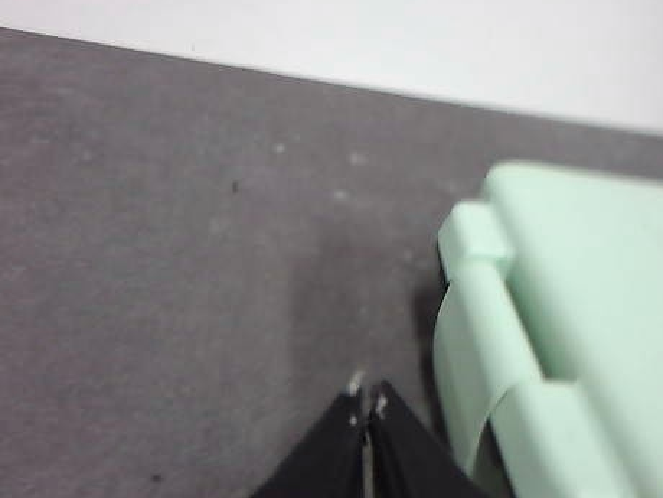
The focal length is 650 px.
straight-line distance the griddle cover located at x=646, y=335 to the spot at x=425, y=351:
12.9 centimetres.
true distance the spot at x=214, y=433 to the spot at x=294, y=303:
9.9 centimetres.
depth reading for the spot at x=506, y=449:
20.5 centimetres.
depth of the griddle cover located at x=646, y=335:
22.7 centimetres.
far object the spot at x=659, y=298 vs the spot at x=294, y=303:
The spot at x=294, y=303.
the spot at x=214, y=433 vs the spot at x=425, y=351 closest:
The spot at x=214, y=433.
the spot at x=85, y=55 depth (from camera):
63.5 centimetres.
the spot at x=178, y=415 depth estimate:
27.7 centimetres.
